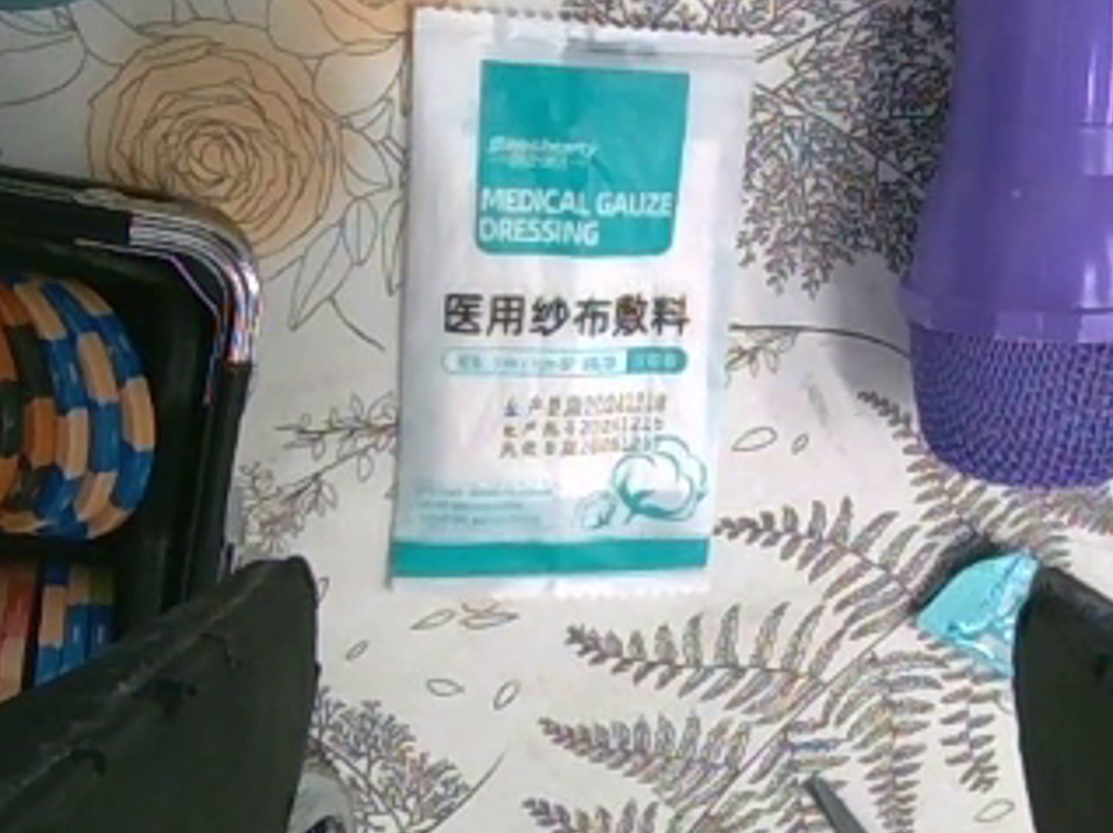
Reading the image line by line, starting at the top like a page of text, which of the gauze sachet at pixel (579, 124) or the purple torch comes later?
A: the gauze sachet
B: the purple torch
B: the purple torch
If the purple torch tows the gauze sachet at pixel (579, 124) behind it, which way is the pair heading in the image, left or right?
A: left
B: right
B: right
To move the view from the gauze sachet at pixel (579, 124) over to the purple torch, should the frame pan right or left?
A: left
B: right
B: right
